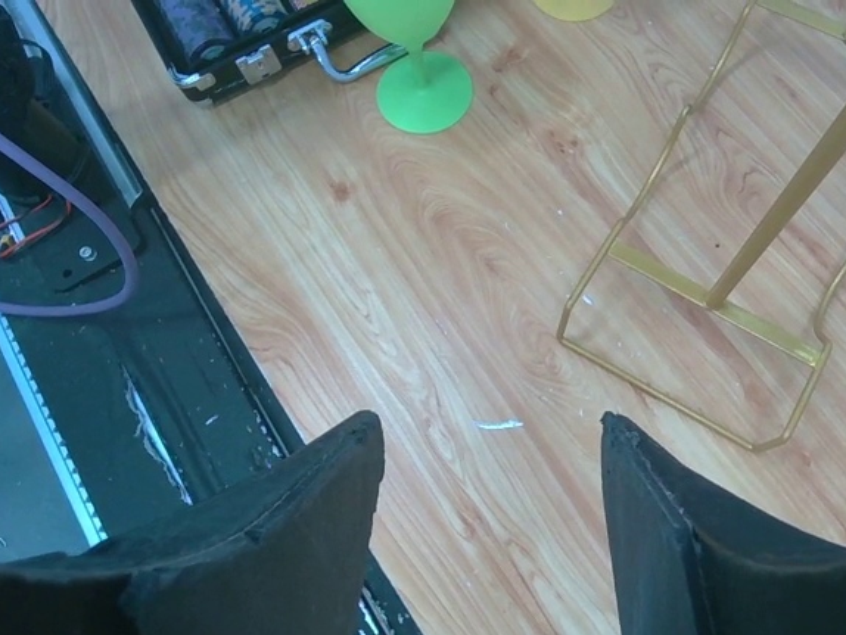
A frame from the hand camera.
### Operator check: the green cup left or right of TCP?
left

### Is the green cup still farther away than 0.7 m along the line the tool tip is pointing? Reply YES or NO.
NO

